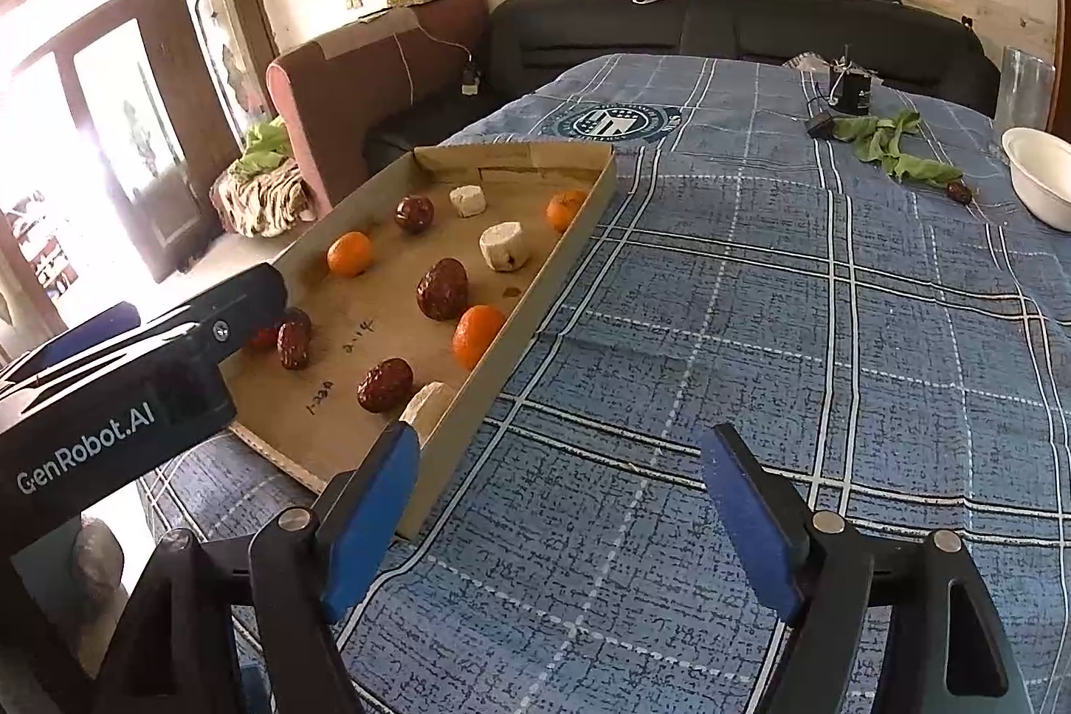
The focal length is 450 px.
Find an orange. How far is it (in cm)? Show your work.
Pixel: (477, 328)
Edge pixels: (456, 359), (492, 306)
Apparent size = √((492 − 456)² + (359 − 306)²) = 64 px
Actual size ≈ 3.2 cm
Distance = focal length × actual size / apparent size = 450 × 3.2 / 64 = 22.5 cm
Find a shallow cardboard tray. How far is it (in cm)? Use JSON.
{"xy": [305, 421], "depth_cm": 21.8}
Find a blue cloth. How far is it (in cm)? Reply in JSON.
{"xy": [932, 362], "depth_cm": 18.4}
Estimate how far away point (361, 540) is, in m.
0.072
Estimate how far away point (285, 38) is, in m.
2.471
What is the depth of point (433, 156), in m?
0.404
